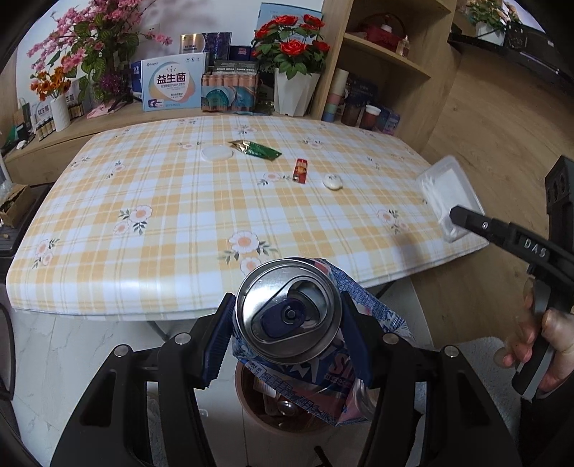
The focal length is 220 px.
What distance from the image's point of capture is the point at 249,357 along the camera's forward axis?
11.1cm

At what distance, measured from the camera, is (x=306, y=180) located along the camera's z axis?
1.350 ft

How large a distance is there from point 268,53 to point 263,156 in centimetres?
45.8

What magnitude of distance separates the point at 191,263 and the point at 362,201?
1.045 feet

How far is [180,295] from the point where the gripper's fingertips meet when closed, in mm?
160

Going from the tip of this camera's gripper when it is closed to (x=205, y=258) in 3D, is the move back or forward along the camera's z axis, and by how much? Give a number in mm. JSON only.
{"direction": "forward", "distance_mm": 130}

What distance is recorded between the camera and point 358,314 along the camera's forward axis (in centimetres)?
9.4

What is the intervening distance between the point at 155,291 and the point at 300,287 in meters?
0.199

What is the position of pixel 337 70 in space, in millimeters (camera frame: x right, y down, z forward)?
(191, -617, 620)

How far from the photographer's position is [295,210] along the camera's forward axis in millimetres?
347

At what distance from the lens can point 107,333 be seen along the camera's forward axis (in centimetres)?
53.0

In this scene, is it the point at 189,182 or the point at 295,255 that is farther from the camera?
the point at 189,182

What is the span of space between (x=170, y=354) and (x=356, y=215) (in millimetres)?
358

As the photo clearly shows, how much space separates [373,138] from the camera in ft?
2.285

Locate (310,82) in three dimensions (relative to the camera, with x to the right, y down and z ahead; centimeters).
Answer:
(8.9, -55.8, 64.3)

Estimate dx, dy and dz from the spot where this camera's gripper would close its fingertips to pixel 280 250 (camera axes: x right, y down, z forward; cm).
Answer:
(-0.7, -2.0, 15.9)

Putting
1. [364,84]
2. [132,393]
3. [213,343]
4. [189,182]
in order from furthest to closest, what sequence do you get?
1. [364,84]
2. [189,182]
3. [213,343]
4. [132,393]

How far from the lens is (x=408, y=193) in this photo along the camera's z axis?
0.476 m

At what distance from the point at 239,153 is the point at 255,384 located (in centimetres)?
57.1

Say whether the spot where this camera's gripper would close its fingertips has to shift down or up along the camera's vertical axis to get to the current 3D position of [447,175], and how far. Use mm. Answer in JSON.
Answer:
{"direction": "up", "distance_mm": 101}

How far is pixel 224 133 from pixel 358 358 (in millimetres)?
561

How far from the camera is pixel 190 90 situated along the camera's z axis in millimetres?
651

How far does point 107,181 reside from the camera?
317 mm

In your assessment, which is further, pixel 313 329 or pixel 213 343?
pixel 313 329

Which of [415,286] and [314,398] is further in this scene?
[415,286]

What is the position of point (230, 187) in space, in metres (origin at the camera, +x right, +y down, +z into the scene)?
(-0.093, -0.086, 0.357)

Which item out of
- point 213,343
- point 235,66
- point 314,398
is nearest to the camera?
point 213,343
